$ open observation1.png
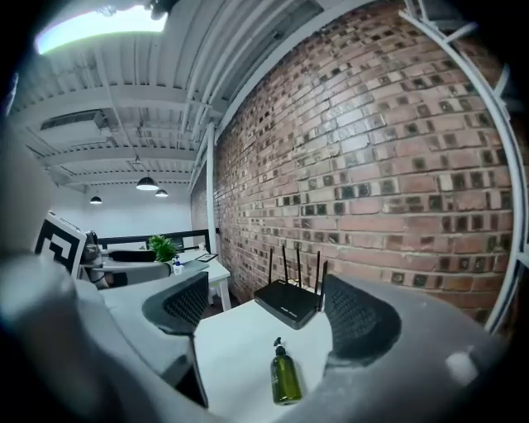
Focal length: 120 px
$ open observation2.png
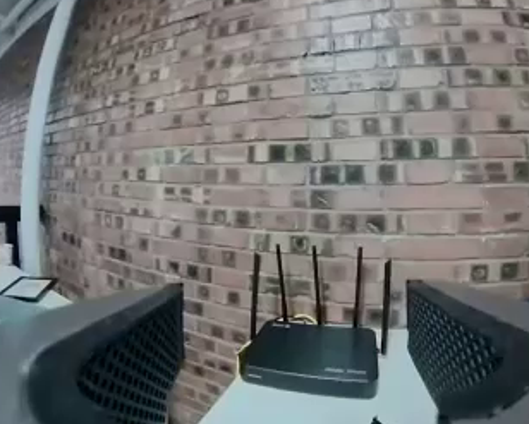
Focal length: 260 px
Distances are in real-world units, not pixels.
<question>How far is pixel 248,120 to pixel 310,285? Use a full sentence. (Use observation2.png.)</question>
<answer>The real-world distance between pixel 248,120 and pixel 310,285 is approximately 476 millimetres.</answer>
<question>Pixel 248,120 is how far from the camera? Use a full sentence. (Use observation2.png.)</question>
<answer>The estimated depth of pixel 248,120 from the camera is 699 millimetres.</answer>
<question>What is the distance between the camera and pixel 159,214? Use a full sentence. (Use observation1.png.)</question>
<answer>The camera sees pixel 159,214 at a depth of 3920 millimetres.</answer>
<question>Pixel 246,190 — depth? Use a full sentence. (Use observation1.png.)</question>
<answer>The camera sees pixel 246,190 at a depth of 1026 millimetres.</answer>
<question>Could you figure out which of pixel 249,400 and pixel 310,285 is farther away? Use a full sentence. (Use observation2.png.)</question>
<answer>Between pixel 249,400 and pixel 310,285, the object deeper in the scene is pixel 310,285.</answer>
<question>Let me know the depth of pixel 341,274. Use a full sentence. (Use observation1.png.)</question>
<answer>Along the camera's viewing axis, pixel 341,274 is 435 millimetres out.</answer>
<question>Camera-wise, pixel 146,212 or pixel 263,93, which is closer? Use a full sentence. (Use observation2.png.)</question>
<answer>Of pixel 263,93 and pixel 146,212, the one nearer the lens is pixel 263,93.</answer>
